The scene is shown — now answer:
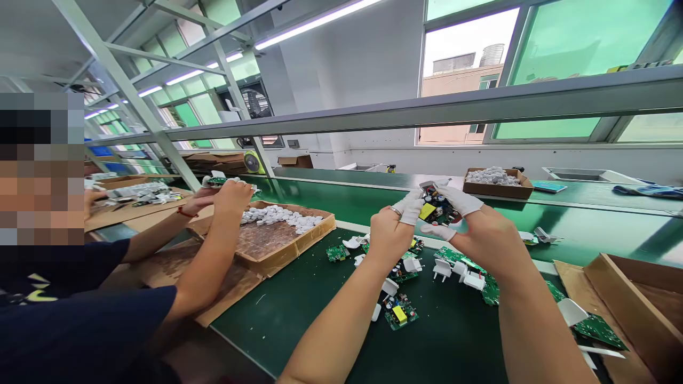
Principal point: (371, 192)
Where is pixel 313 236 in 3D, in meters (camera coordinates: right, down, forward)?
(-0.163, 0.164, 0.471)

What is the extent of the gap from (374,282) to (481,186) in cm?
82.7

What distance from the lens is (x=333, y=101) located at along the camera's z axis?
1.964m

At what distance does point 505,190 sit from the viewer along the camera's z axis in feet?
2.460

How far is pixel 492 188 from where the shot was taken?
0.777 metres

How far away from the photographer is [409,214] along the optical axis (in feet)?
0.613

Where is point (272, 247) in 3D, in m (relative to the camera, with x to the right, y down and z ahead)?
(-0.287, 0.214, 0.486)

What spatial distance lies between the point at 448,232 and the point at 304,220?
0.517 m

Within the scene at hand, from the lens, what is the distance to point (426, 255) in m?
0.409

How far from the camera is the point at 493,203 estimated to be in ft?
2.619

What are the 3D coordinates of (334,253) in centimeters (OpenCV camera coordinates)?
(-9.3, 20.7, 42.5)

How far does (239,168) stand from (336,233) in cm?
163.8

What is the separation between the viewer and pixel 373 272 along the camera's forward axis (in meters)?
0.186

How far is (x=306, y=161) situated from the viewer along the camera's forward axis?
2890 mm

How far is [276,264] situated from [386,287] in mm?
259

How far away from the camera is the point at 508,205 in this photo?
0.771 metres
